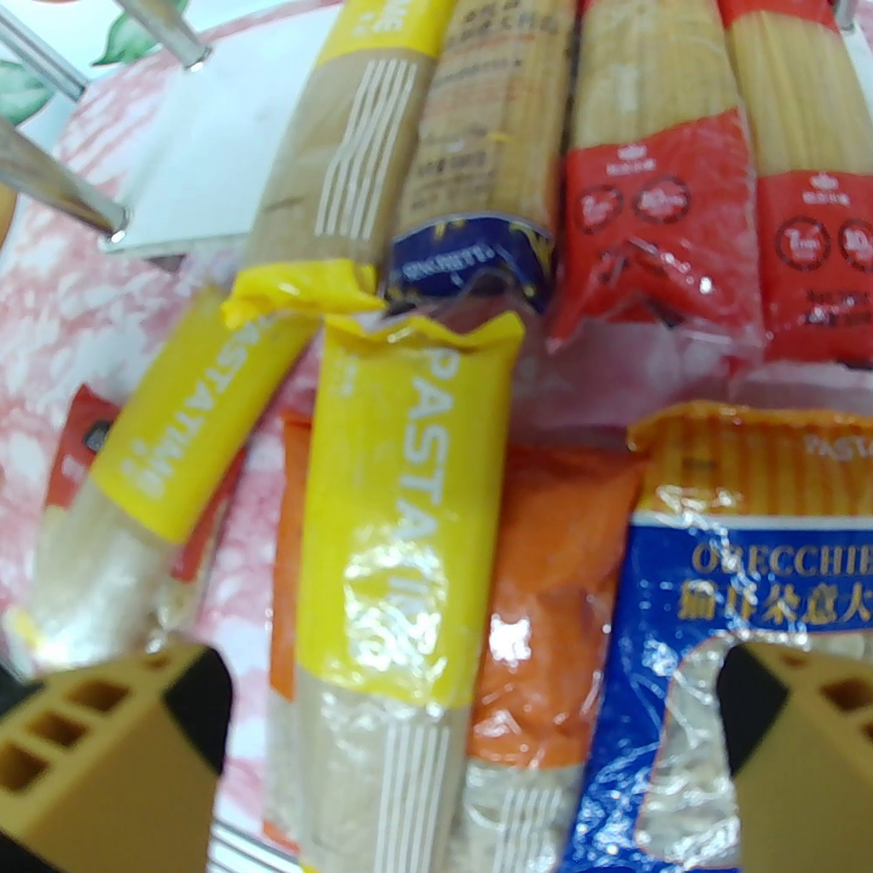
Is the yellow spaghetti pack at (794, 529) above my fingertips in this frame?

Yes.

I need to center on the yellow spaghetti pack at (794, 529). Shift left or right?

Right.

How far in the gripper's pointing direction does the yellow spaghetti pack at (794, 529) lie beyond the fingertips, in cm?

10.0 cm.

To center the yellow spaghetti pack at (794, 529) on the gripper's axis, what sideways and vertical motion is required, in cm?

Right by 12.9 cm, down by 5.0 cm.

